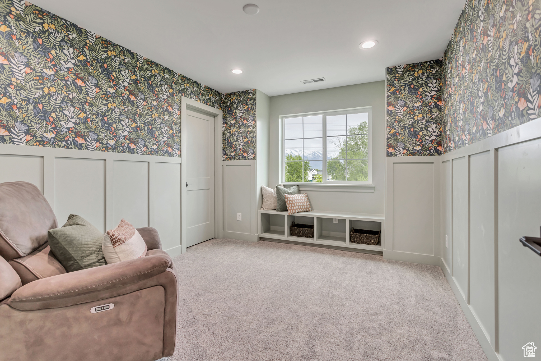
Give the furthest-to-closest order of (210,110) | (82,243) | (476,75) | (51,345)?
1. (210,110)
2. (476,75)
3. (82,243)
4. (51,345)

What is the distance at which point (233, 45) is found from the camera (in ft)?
8.93

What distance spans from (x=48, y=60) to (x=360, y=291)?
10.9 feet

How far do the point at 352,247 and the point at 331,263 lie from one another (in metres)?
0.62

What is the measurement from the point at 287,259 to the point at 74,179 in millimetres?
2403

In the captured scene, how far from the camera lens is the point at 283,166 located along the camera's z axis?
4559 millimetres

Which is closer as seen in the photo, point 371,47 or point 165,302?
point 165,302

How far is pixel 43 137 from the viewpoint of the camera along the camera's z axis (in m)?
2.10

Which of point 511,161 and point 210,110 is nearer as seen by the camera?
point 511,161

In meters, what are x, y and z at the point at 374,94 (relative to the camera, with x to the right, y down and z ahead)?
(1.54, -1.26, 3.83)

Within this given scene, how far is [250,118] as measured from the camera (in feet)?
13.7

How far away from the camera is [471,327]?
180 cm

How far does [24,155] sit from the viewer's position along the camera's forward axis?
1968mm

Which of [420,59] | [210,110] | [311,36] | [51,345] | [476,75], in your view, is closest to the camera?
[51,345]

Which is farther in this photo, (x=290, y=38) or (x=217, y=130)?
(x=217, y=130)

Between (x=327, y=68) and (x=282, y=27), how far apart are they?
1129 mm

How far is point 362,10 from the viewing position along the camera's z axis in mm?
2137

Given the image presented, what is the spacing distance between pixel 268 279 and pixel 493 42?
251 cm

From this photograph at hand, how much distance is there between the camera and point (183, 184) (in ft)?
11.8

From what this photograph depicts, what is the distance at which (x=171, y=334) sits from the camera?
55.2 inches

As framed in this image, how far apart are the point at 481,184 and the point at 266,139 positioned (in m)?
3.26

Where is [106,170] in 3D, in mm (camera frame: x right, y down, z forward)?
(-1615, -99, 2562)

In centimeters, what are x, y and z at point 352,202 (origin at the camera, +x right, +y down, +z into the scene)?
(125, 34, 399)
